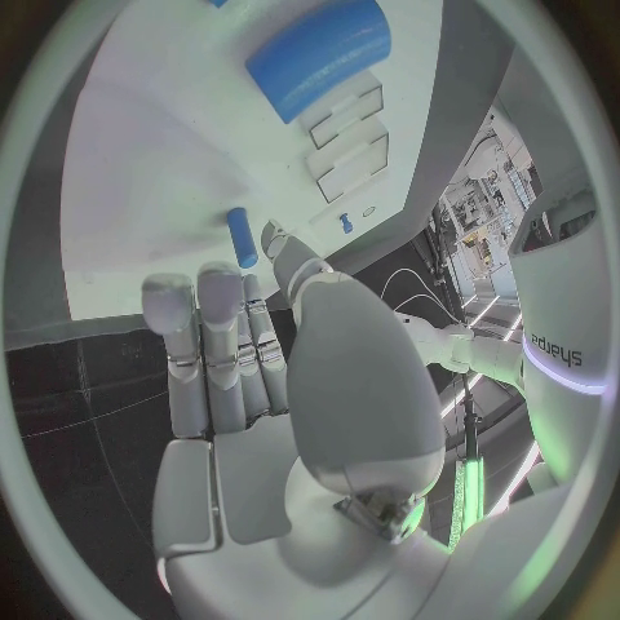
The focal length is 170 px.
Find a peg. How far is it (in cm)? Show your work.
Location: (243, 235)
Endpoints: (234, 208), (249, 268)
Span in pixels = sqrt((249 - 234)**2 + (268 - 208)**2) = 62 px
Physical span ~ 4.4 cm
Depth = focal length * physical span / span in pixels = 170 * 4.4 / 62 = 12.1 cm
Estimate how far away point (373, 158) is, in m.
0.121
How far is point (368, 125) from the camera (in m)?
0.095
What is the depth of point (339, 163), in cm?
11.8
